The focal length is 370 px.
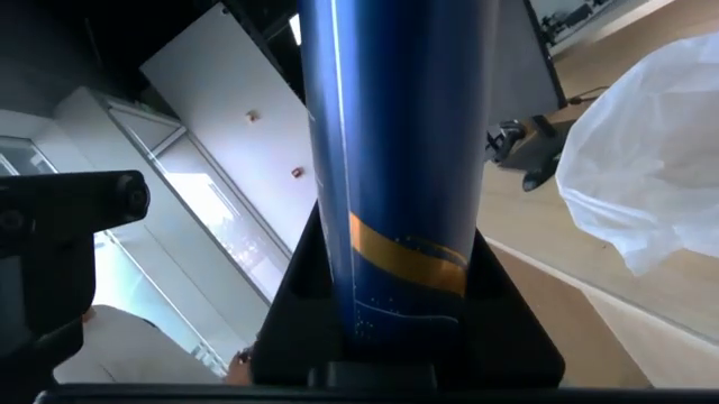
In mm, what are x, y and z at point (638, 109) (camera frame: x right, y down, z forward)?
(326, -108, 421)

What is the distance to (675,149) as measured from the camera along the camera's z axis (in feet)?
1.376

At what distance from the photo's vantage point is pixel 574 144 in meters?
0.426

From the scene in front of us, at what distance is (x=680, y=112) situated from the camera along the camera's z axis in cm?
41.8

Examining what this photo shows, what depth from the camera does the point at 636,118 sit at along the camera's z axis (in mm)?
425

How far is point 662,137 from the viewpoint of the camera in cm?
42.7

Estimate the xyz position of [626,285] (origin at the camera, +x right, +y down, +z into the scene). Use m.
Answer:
(0.273, 0.085, 0.370)

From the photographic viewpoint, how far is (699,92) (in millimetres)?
409

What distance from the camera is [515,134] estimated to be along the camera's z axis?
1090mm

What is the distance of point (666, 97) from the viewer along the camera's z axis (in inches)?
16.34

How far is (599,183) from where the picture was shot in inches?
17.14
